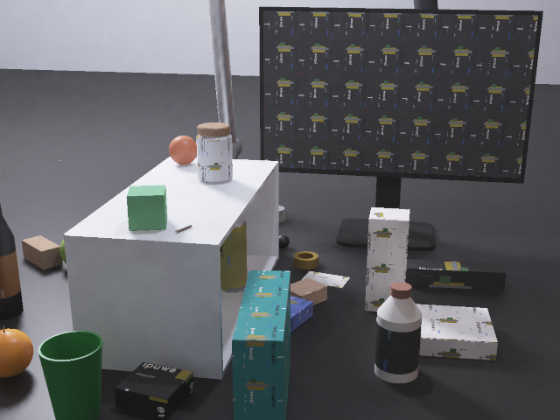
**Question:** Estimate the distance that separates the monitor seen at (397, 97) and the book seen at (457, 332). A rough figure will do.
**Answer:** ~0.6 meters

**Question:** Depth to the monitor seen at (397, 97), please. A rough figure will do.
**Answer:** ~1.5 meters

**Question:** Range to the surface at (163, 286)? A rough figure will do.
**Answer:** ~1.0 meters

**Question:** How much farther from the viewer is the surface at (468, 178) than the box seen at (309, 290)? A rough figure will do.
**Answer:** ~0.3 meters

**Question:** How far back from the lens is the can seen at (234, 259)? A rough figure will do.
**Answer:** ~1.3 meters

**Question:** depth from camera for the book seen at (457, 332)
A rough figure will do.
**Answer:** ~1.1 meters

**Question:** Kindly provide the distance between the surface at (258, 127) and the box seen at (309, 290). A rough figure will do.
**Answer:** ~1.6 meters

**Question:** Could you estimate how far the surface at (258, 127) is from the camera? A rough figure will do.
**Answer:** ~2.8 meters

